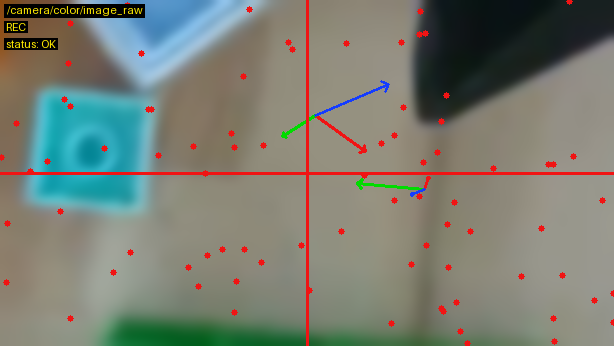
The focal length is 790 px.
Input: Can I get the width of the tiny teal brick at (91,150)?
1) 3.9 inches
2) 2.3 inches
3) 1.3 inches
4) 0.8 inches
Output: 3) 1.3 inches
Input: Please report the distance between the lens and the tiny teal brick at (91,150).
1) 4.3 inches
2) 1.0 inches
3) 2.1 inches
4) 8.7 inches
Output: 4) 8.7 inches
